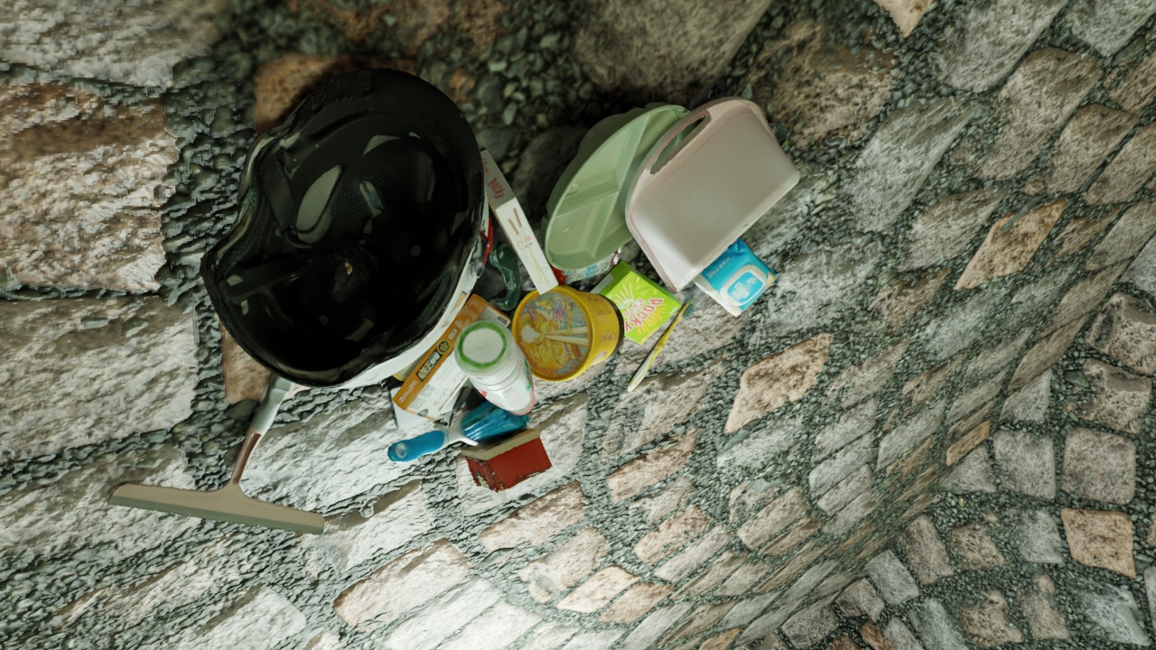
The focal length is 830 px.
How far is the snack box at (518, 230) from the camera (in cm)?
89.6
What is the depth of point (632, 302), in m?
1.151
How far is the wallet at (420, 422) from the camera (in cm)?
108.7
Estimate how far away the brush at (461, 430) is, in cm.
104.9
